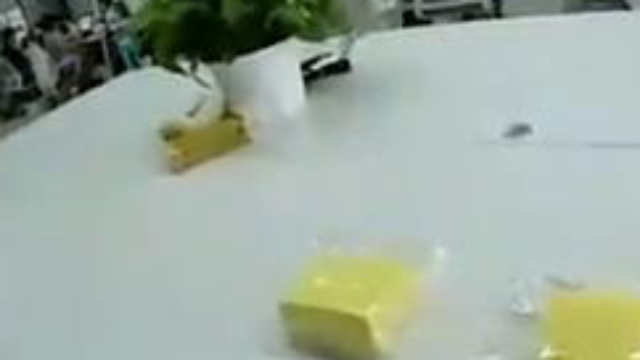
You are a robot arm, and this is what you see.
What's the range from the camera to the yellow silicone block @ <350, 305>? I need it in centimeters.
38.9 centimeters.

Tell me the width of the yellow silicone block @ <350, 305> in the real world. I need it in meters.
0.088 meters.

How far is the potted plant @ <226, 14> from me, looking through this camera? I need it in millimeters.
782 millimeters.

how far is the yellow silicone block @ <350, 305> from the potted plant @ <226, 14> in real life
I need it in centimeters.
52.9 centimeters.

